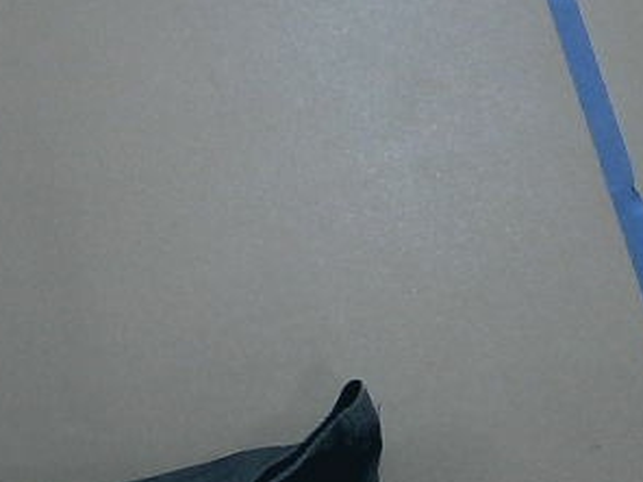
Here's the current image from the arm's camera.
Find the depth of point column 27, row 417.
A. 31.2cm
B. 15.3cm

A

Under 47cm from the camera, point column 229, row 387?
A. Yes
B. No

A

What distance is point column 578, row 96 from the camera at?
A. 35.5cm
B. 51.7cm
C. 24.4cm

A

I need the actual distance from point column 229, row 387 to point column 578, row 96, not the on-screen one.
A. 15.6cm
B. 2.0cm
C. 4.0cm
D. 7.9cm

A

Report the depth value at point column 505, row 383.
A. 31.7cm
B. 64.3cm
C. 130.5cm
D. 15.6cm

A

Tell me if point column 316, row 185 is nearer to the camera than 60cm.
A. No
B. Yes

B

